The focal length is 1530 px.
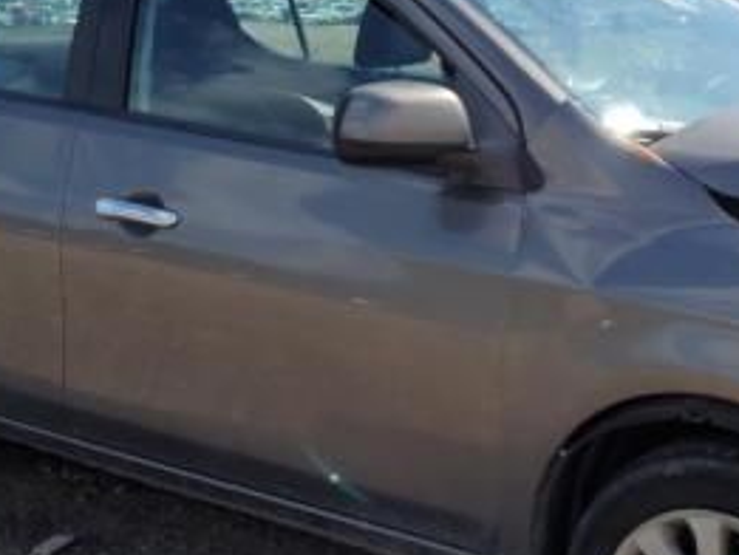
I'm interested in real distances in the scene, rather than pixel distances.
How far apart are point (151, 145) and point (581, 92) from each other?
1.15 metres

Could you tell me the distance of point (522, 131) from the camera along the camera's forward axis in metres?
3.32

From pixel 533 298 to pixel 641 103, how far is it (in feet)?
2.01

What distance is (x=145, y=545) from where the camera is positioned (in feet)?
15.0

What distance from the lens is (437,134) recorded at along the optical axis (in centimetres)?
325

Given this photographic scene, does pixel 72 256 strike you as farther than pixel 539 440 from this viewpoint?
Yes

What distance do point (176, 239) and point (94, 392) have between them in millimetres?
569

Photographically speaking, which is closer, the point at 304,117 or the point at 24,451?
the point at 304,117

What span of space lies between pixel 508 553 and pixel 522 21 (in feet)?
4.05

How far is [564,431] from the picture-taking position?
323 centimetres

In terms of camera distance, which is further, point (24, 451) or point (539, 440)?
point (24, 451)

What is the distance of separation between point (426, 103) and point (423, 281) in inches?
15.8

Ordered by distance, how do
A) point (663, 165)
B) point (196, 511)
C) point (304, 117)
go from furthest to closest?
1. point (196, 511)
2. point (304, 117)
3. point (663, 165)

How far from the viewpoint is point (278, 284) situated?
3.63 m

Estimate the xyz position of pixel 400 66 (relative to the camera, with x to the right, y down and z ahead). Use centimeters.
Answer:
(7, -49, 359)

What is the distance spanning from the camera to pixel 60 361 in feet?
13.8

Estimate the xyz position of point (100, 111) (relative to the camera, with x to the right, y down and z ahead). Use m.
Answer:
(-0.70, -0.43, 4.08)

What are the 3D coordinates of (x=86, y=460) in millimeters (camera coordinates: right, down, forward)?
(-778, 506, 4288)

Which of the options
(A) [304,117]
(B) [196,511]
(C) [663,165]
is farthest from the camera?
(B) [196,511]

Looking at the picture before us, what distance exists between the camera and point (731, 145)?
10.5 ft

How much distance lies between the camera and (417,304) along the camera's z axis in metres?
3.39

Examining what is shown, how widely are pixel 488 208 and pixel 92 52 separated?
53.4 inches

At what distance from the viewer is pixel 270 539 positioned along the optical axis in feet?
15.0
